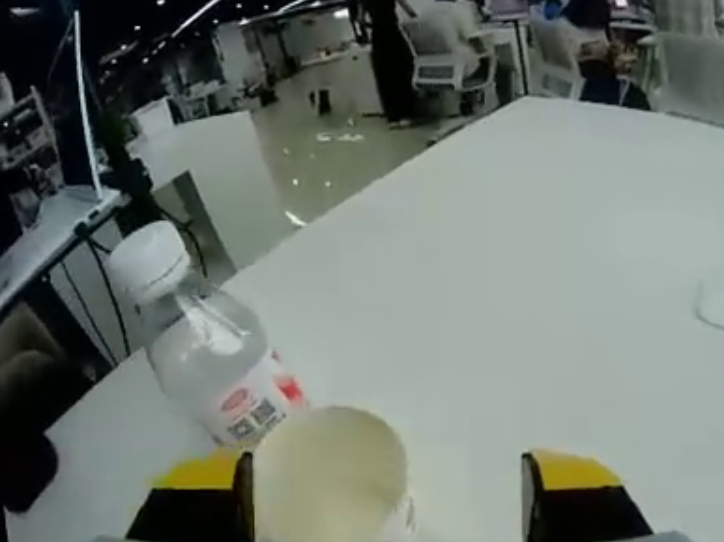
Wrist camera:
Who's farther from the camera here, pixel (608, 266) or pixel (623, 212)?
Pixel (623, 212).

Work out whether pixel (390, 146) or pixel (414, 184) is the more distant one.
Pixel (390, 146).

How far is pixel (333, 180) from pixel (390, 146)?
23.2 in.

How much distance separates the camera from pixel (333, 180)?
104.9 in.

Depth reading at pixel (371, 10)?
108.3 in.

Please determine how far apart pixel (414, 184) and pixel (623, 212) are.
11.0 in.

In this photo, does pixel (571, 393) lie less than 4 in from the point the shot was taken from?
No.

